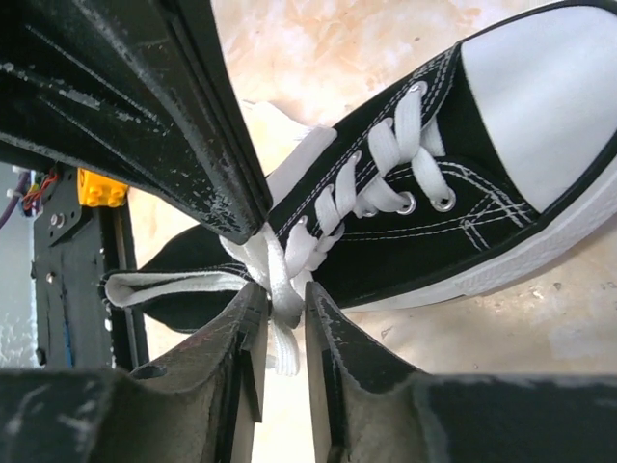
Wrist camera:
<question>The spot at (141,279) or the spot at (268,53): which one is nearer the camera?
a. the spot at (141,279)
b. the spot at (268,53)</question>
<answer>a. the spot at (141,279)</answer>
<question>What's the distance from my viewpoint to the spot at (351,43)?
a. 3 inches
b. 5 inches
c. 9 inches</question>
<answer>c. 9 inches</answer>
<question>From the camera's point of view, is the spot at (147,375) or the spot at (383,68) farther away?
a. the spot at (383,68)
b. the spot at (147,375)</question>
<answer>a. the spot at (383,68)</answer>
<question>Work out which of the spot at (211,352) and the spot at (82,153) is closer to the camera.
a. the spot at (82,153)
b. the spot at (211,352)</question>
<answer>b. the spot at (211,352)</answer>
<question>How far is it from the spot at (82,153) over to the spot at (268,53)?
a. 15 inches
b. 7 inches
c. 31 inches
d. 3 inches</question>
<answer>b. 7 inches</answer>
